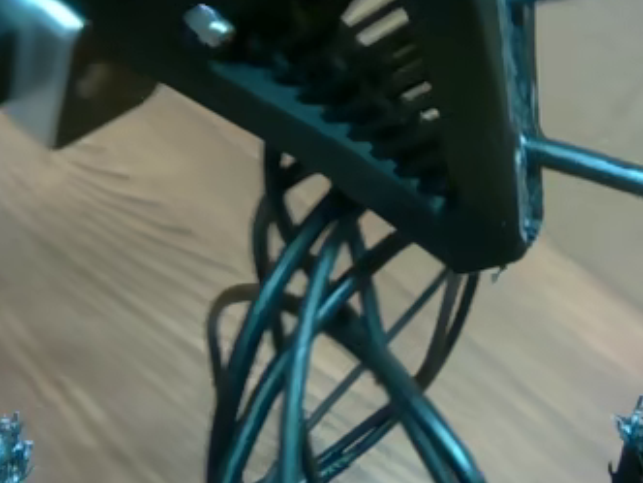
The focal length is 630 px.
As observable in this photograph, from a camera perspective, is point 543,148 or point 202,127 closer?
point 543,148

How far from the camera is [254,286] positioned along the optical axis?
15.37 inches

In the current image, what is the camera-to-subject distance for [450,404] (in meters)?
0.380

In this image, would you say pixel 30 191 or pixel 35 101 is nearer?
pixel 35 101

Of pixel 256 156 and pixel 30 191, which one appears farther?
pixel 256 156

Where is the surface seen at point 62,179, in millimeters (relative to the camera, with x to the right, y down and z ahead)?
(-165, -40, 402)

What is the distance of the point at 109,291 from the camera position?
1.168ft

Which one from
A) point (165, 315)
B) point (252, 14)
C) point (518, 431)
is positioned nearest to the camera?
point (252, 14)

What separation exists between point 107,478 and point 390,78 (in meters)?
0.253

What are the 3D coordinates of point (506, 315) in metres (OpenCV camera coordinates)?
(0.132, 0.052, 0.448)

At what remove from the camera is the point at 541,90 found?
48.7 centimetres

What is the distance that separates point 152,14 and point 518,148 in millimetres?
62

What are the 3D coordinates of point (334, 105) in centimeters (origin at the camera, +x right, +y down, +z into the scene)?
(0.2, -2.3, 10.6)

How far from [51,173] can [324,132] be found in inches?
13.61

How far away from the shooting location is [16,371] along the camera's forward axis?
30.9cm

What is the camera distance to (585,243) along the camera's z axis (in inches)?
20.34

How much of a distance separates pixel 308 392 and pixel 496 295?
177 mm

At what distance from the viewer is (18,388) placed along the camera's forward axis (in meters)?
0.303

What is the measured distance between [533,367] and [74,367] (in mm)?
288

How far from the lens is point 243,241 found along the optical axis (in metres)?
0.415

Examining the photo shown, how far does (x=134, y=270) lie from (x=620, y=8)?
0.369 meters

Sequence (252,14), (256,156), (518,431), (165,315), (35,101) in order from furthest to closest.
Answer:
1. (256,156)
2. (518,431)
3. (165,315)
4. (35,101)
5. (252,14)

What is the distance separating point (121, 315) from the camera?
349mm
